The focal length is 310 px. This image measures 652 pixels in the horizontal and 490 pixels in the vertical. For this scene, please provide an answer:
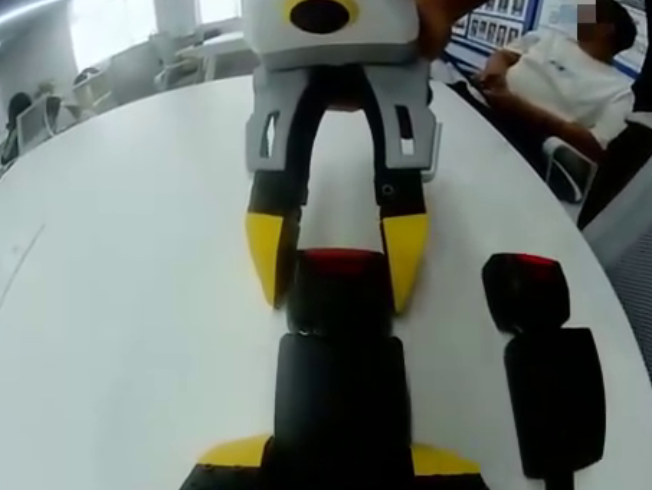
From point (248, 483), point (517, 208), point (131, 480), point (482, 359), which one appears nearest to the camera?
point (248, 483)

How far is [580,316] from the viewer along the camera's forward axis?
0.157 metres

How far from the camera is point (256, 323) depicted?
0.518 feet

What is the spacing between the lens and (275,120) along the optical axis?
15.7 cm

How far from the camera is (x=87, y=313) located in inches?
6.38

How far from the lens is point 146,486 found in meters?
0.092

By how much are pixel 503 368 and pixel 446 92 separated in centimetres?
51.1

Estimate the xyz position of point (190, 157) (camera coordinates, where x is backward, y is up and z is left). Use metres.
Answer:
(-0.298, 0.099, 0.144)

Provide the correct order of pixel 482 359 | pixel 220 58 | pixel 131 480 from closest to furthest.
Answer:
pixel 131 480
pixel 482 359
pixel 220 58

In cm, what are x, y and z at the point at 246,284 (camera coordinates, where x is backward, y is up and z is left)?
(-17.7, -2.3, 4.7)

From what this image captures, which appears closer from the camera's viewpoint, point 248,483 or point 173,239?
point 248,483

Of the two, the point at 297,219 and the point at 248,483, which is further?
the point at 297,219

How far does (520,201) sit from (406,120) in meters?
0.177

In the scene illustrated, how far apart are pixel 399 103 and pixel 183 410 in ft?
0.615

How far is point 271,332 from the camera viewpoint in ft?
0.507

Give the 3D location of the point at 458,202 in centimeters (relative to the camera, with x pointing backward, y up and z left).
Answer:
(-23.7, 3.9, -10.9)

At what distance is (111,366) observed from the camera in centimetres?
13.6

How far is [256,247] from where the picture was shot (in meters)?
0.155

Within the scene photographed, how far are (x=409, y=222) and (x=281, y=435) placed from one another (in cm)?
10.8

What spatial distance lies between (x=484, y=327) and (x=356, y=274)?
0.083 m

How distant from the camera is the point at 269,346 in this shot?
14.8cm

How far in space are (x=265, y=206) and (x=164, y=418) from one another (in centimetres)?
12.0
